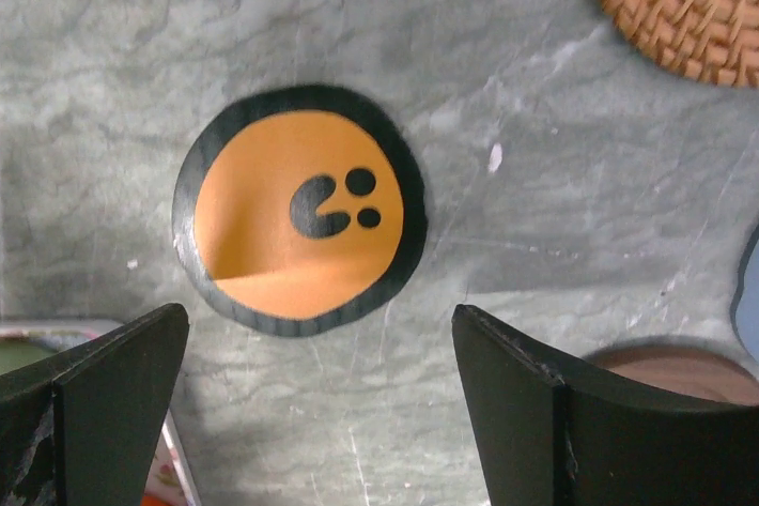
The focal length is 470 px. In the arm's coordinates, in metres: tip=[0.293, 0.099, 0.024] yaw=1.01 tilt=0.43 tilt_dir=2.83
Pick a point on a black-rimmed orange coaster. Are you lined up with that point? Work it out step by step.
Black-rimmed orange coaster: at (300, 221)
Where the gripper would land: (325, 287)
Offset right in the image ≈ -0.008 m
Offset up in the image ≈ 0.024 m
Image right, in the arm's axes = (cos(yaw), sin(yaw)) = (cos(1.01), sin(1.01)) = (0.532, 0.847)
Image up, in the arm's axes = (-sin(yaw), cos(yaw)) = (-0.847, 0.532)
Move = offset right * image right + offset up * image up = -0.008 * (0.532, 0.847) + 0.024 * (-0.847, 0.532) = (-0.025, 0.006) m
Goal = tip + move = (0.293, 0.099) + (-0.025, 0.006) = (0.268, 0.105) m
Distance to move = sqrt((-0.025)^2 + 0.006^2) = 0.026 m
Lined up (within 0.02 m)? 0.026 >= 0.02, so no
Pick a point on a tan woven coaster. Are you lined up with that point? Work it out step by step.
Tan woven coaster: at (710, 40)
Where the gripper would land: (325, 287)
Offset right in the image ≈ 0.099 m
Offset up in the image ≈ 0.080 m
Image right, in the arm's axes = (cos(yaw), sin(yaw)) = (cos(1.01), sin(1.01)) = (0.532, 0.847)
Image up, in the arm's axes = (-sin(yaw), cos(yaw)) = (-0.847, 0.532)
Move = offset right * image right + offset up * image up = 0.099 * (0.532, 0.847) + 0.080 * (-0.847, 0.532) = (-0.015, 0.126) m
Goal = tip + move = (0.293, 0.099) + (-0.015, 0.126) = (0.278, 0.225) m
Distance to move = sqrt((-0.015)^2 + 0.126^2) = 0.127 m
Lined up (within 0.02 m)? 0.127 >= 0.02, so no
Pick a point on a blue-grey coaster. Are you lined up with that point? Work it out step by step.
Blue-grey coaster: at (757, 299)
Where the gripper would land: (325, 287)
Offset right in the image ≈ 0.143 m
Offset up in the image ≈ 0.002 m
Image right, in the arm's axes = (cos(yaw), sin(yaw)) = (cos(1.01), sin(1.01)) = (0.532, 0.847)
Image up, in the arm's axes = (-sin(yaw), cos(yaw)) = (-0.847, 0.532)
Move = offset right * image right + offset up * image up = 0.143 * (0.532, 0.847) + 0.002 * (-0.847, 0.532) = (0.074, 0.122) m
Goal = tip + move = (0.293, 0.099) + (0.074, 0.122) = (0.367, 0.221) m
Distance to move = sqrt(0.074^2 + 0.122^2) = 0.143 m
Lined up (within 0.02 m)? 0.143 >= 0.02, so no
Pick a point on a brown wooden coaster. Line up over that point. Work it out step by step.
Brown wooden coaster: at (688, 371)
Where the gripper would land: (325, 287)
Offset right in the image ≈ 0.128 m
Offset up in the image ≈ -0.026 m
Image right, in the arm's axes = (cos(yaw), sin(yaw)) = (cos(1.01), sin(1.01)) = (0.532, 0.847)
Image up, in the arm's axes = (-sin(yaw), cos(yaw)) = (-0.847, 0.532)
Move = offset right * image right + offset up * image up = 0.128 * (0.532, 0.847) + (-0.026) * (-0.847, 0.532) = (0.090, 0.095) m
Goal = tip + move = (0.293, 0.099) + (0.090, 0.095) = (0.383, 0.194) m
Distance to move = sqrt(0.090^2 + 0.095^2) = 0.131 m
Already lined up (within 0.02 m)? 0.131 >= 0.02, so no
